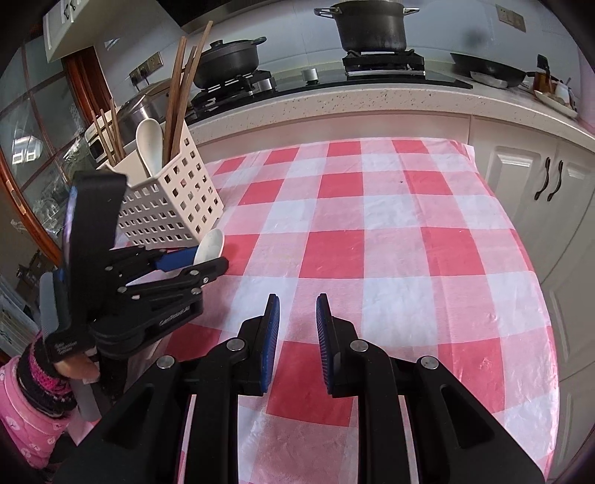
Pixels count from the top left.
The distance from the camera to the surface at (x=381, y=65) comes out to 41cm.
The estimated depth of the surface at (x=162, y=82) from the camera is 63cm.
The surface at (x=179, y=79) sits 18cm from the camera.
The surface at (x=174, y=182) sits 21cm from the camera.
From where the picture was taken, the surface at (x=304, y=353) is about 15cm away.
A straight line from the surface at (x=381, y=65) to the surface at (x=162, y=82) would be 82cm long.
